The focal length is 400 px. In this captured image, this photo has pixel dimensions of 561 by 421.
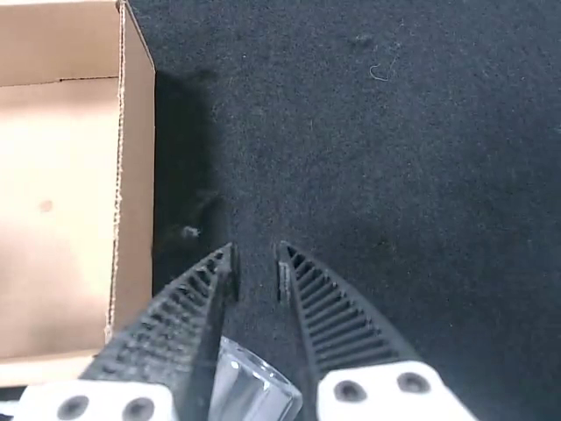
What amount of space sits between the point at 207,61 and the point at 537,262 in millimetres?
190

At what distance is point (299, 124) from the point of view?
0.204m

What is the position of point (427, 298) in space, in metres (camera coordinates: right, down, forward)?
(0.066, 0.040, 0.175)

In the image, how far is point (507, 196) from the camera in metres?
0.187

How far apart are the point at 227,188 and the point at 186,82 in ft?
0.215

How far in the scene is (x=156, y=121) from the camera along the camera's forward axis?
208 mm

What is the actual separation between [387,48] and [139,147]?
0.139m

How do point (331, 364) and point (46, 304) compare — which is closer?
point (331, 364)

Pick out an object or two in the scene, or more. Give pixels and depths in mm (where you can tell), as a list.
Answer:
- box (62, 175): 199 mm
- clear bottle (249, 386)

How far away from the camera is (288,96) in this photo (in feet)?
0.686

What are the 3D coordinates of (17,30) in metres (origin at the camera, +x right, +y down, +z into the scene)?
(-0.118, -0.081, 0.181)

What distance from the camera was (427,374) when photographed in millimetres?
81

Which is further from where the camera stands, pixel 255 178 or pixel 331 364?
pixel 255 178

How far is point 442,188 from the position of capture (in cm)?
19.0

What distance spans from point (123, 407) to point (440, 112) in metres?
0.190

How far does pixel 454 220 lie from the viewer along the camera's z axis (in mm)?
185

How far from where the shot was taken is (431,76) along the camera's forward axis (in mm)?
208

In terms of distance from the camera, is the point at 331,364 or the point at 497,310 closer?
the point at 331,364
